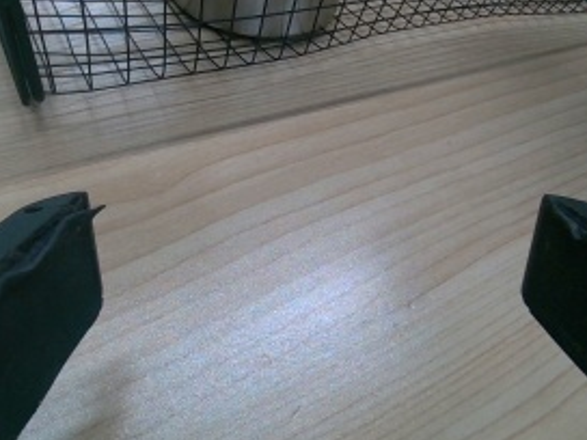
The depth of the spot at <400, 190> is 177 mm.
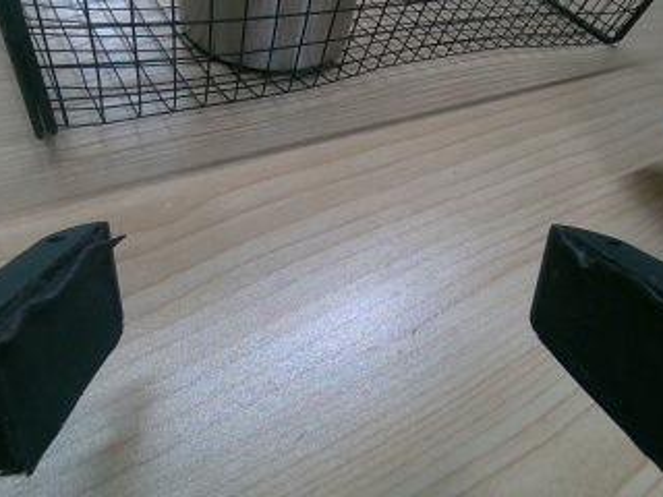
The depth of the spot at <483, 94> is 246 mm.
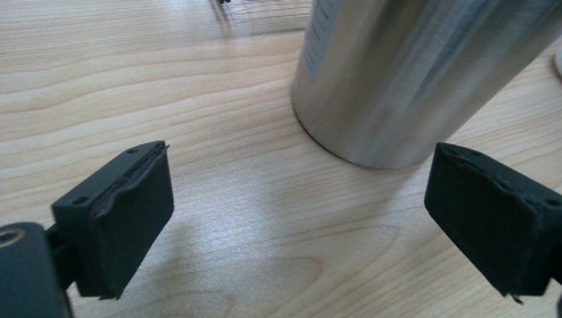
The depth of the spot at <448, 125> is 119 mm.
